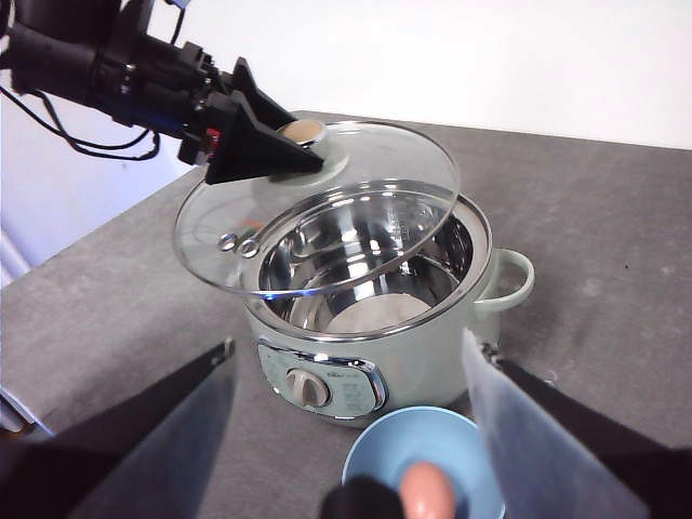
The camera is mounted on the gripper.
- Estimate the camera's range to the egg @ 428,490.
- Roughly 364 mm
- From where this photo was taken, how far away is the spot at 464,292?
- Roughly 382 mm
- Report the depth value at the spot at 234,484.
- Roughly 435 mm
- What's the distance between the spot at 536,169 and the egg @ 428,490?
- Roughly 539 mm
- Find the depth of the spot at 427,504.
- Roughly 357 mm
- For the spot at 579,378 and the spot at 659,29, whose distance to the camera is larger?
- The spot at 659,29
- How far is the spot at 536,169 from where the picture was taken?
- Roughly 746 mm
